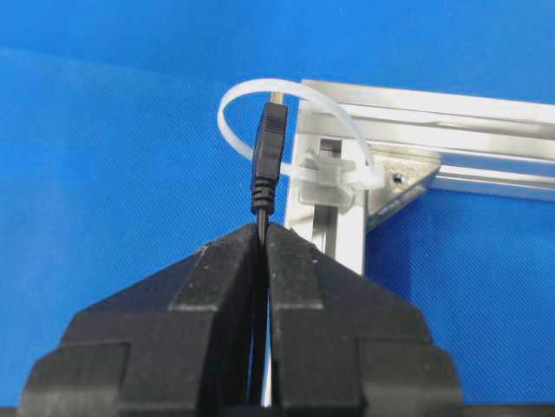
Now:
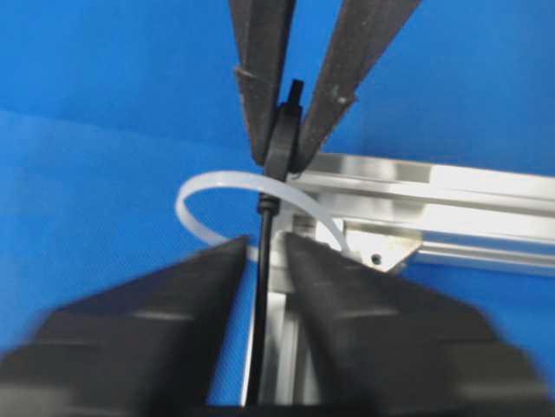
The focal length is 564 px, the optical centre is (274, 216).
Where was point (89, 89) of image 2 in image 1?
[129, 37]
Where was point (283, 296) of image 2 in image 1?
[312, 207]
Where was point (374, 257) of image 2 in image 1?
[395, 178]
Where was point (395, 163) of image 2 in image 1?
[415, 94]
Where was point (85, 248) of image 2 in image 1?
[130, 177]
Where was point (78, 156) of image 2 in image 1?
[120, 97]
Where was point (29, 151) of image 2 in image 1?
[76, 93]
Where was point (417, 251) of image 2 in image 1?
[434, 175]
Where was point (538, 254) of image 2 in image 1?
[548, 177]
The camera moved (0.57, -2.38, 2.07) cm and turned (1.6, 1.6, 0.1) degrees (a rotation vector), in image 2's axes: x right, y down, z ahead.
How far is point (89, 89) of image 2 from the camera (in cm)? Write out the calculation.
Match in image 1: (129, 37)
Lens distortion: small
Without the rotation = (129, 37) rotated by (-1.6, -1.6, -0.1) degrees = (113, 53)
Shift in y = 53 − 89 = -36 px
Pixels from centre = 53 − 216 = -163 px
Depth = (focal length × move down − pixels from centre × move ahead) ÷ shift = (564 × (-2.38) − (-163) × 2.07) ÷ (-36) = (-1342.32 − (-337.41)) ÷ (-36) = -1004.91 ÷ (-36) = 27.9 cm
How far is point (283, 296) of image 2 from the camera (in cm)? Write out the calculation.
Match in image 1: (312, 207)
Lens distortion: small
Without the rotation = (312, 207) rotated by (-1.6, -1.6, -0.1) degrees = (296, 223)
Shift in y = 223 − 296 = -73 px
Pixels from centre = 223 − 216 = 7 px
Depth = (focal length × move down − pixels from centre × move ahead) ÷ shift = (564 × (-2.38) − 7 × 2.07) ÷ (-73) = (-1342.32 − 14.49) ÷ (-73) = -1356.81 ÷ (-73) = 18.6 cm
